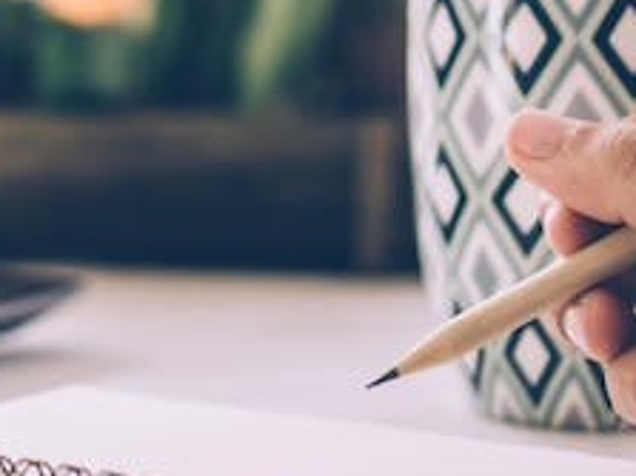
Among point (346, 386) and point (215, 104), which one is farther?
point (215, 104)

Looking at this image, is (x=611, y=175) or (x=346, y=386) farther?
(x=346, y=386)

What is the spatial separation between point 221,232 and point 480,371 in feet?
1.04

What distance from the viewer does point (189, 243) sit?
0.90m

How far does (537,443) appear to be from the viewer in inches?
22.7

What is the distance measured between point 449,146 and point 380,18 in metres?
0.33

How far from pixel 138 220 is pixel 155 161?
34mm

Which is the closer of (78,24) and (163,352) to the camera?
(163,352)

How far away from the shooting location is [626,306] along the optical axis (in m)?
0.50

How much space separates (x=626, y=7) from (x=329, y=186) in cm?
33

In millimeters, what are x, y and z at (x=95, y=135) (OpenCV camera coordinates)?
(-117, -54, 892)

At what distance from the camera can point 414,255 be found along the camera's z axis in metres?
0.89

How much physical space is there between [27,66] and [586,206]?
0.52 meters

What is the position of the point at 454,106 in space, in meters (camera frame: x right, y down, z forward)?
(0.05, -0.05, 0.59)

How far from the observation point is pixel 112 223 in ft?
2.96

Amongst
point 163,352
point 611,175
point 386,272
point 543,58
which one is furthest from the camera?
point 386,272

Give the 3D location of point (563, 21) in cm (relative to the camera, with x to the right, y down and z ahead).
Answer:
(8, -7, 57)

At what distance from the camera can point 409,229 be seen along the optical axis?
0.89 meters

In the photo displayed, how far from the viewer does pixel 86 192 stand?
0.90m

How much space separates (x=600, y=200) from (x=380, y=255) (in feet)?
1.34

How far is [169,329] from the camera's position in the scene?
2.46ft

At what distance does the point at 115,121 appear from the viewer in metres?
0.89

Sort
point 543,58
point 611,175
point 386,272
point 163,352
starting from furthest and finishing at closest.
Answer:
point 386,272 > point 163,352 > point 543,58 > point 611,175
